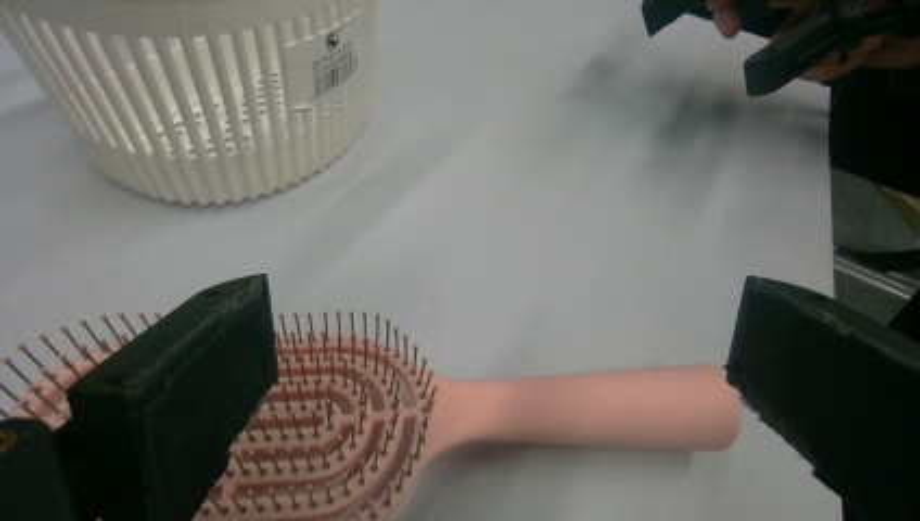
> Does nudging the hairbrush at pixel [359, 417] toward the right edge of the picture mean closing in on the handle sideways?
yes
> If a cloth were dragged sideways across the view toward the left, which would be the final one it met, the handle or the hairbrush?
the hairbrush
